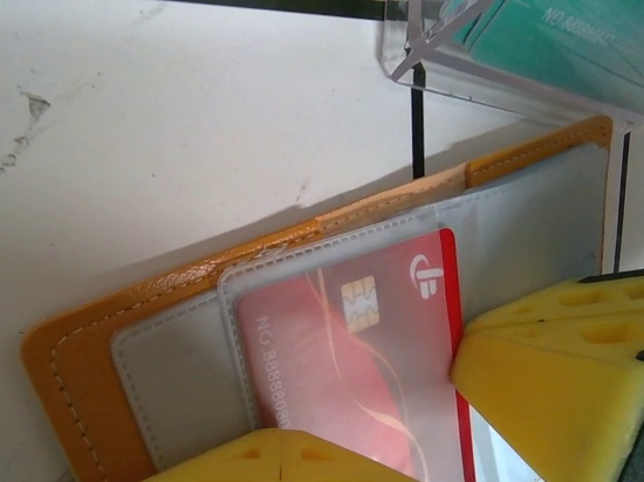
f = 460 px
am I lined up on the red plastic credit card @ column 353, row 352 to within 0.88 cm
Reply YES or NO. NO
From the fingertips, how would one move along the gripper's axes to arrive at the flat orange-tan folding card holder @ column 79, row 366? Left by 3.3 cm, then up by 2.7 cm, then back by 0.8 cm
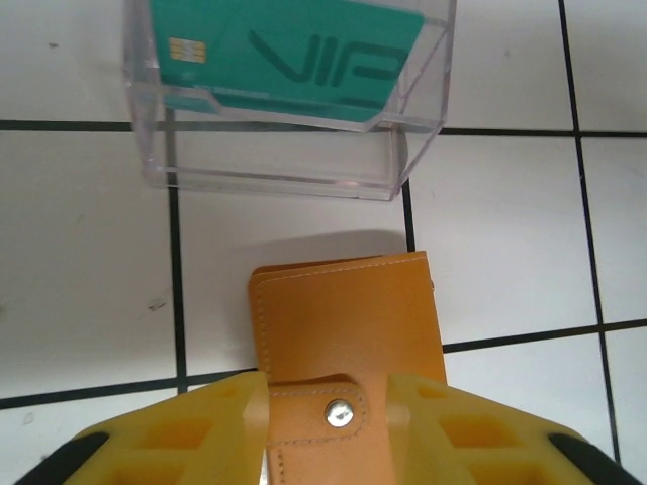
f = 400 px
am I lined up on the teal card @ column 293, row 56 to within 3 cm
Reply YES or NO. NO
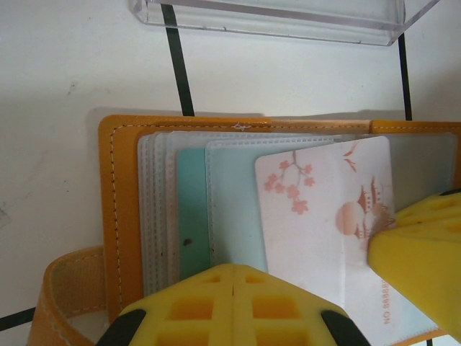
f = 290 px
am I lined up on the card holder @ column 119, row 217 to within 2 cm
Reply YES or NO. NO
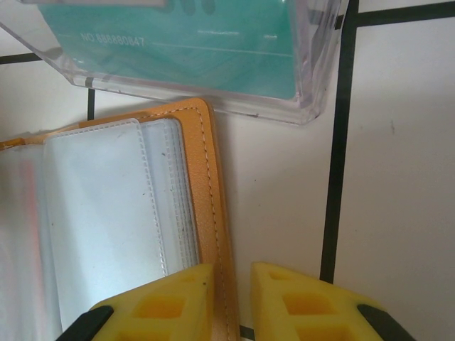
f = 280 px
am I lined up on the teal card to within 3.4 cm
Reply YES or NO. NO
